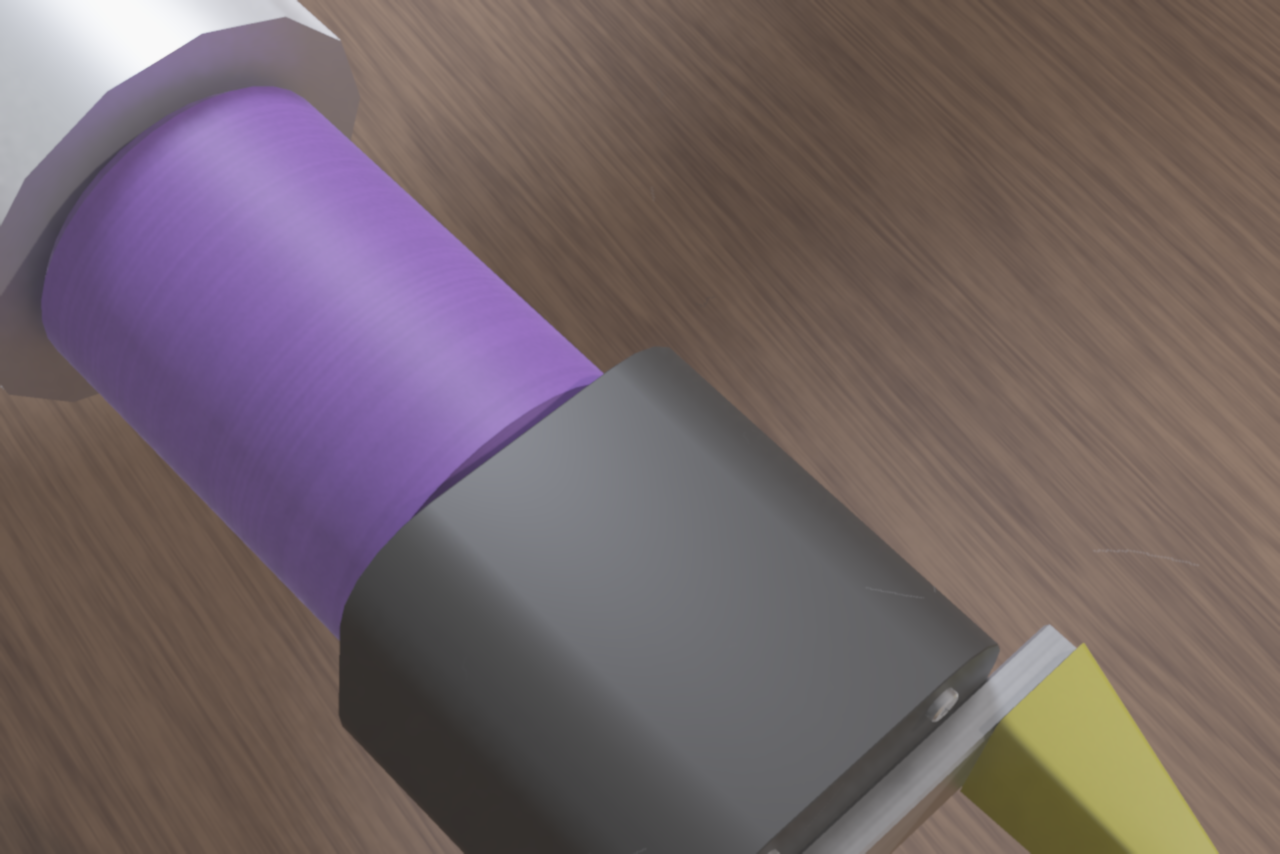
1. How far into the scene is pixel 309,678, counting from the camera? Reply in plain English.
Estimated at 44.2 cm.
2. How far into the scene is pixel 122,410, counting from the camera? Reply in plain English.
Estimated at 34.0 cm.
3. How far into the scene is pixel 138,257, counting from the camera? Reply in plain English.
Estimated at 32.6 cm.
